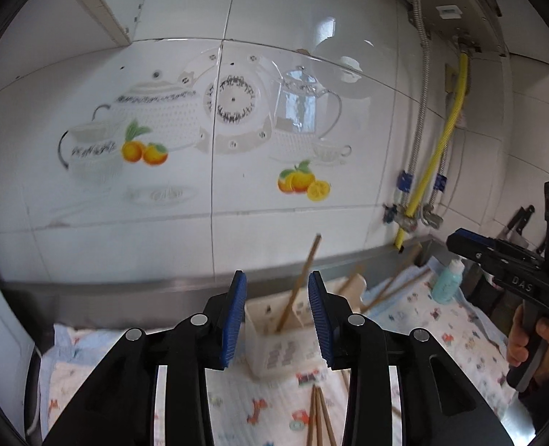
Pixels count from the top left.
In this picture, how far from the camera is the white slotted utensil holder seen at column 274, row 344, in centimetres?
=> I'd say 24.2 cm.
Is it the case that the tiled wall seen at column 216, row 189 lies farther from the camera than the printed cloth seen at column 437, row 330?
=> no
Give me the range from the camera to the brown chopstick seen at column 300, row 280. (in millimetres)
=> It's roughly 289 mm from the lens.
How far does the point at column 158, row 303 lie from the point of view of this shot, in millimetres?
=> Looks like 312 mm.
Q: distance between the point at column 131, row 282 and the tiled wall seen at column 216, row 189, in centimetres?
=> Just about 21.4 cm.
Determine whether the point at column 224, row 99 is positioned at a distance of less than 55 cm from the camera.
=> yes
